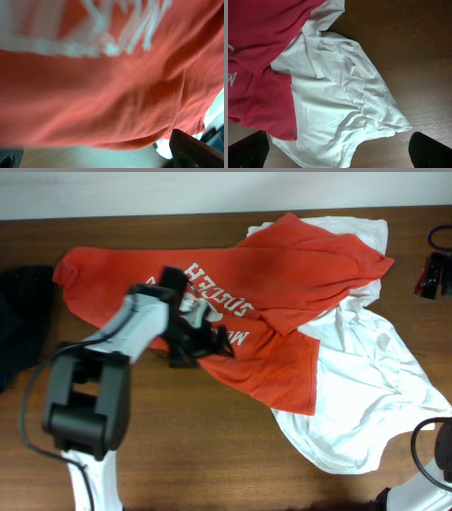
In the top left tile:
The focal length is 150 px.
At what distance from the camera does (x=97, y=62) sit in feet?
0.342

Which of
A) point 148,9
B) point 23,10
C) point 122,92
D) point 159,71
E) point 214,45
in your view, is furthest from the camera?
point 214,45

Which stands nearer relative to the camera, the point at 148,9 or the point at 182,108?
the point at 148,9

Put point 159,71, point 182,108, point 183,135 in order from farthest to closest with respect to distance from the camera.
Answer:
point 182,108 > point 159,71 > point 183,135

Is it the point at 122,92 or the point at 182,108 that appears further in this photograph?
the point at 182,108

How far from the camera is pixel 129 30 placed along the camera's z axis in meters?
0.109

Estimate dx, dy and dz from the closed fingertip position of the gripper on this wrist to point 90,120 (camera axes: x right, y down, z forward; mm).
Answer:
(-9, -3, 32)

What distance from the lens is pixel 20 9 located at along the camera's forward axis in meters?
0.064

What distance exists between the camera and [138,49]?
0.124 meters

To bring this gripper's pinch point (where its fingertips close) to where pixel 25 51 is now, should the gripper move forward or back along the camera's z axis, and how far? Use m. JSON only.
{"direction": "back", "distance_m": 0.022}

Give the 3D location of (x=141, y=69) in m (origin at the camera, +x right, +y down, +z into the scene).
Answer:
(0.026, -0.013, 0.139)

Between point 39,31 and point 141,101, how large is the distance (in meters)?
0.119

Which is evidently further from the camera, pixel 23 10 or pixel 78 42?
pixel 78 42

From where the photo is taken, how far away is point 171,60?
0.165m

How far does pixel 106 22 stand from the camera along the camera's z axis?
0.094m

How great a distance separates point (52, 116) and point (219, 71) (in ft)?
0.875

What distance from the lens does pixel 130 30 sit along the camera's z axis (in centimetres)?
11.0

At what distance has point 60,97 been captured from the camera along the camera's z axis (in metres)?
0.096

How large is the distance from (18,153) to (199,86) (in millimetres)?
247

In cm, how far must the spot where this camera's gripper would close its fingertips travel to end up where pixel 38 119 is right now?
4.0

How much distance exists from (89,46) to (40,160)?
0.097 meters

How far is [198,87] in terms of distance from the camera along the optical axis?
23.9 cm

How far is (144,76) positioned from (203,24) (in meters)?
0.087

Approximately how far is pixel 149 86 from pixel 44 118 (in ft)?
0.354

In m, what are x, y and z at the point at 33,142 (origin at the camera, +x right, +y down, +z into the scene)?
(-0.055, 0.041, 0.100)

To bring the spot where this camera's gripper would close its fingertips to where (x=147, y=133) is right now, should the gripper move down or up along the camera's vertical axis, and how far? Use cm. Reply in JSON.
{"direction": "down", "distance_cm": 2.9}

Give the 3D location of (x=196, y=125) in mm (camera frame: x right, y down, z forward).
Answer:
(172, 86, 325)
